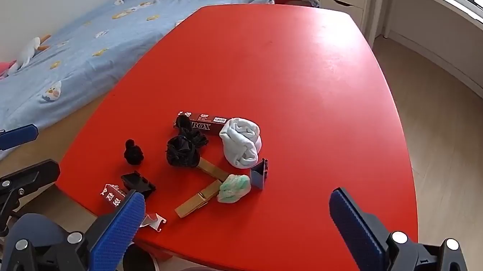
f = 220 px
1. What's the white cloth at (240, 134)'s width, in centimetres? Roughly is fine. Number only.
4
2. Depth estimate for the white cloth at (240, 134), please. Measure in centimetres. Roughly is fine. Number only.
24
